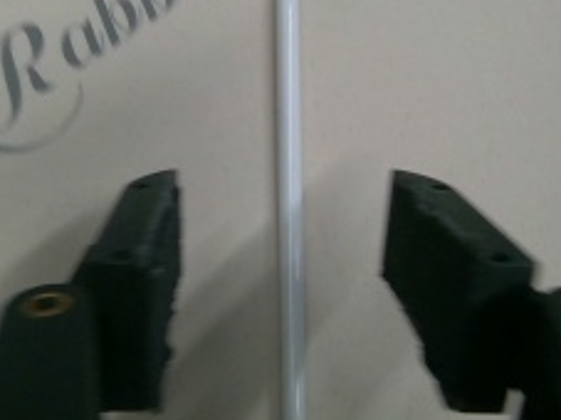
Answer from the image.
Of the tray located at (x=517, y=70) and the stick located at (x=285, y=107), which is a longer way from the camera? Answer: tray
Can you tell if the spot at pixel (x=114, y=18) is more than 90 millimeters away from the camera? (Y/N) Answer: Y
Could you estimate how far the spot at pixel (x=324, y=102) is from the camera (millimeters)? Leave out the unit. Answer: 145
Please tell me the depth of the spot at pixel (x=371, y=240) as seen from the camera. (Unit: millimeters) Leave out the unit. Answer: 134
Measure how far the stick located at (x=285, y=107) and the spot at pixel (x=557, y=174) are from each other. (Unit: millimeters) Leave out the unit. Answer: 78
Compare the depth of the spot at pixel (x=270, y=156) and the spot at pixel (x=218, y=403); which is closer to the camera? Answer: spot at pixel (x=218, y=403)
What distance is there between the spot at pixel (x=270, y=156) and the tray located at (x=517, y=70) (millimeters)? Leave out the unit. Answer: 85
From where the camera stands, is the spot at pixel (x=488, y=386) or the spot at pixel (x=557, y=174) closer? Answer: spot at pixel (x=488, y=386)
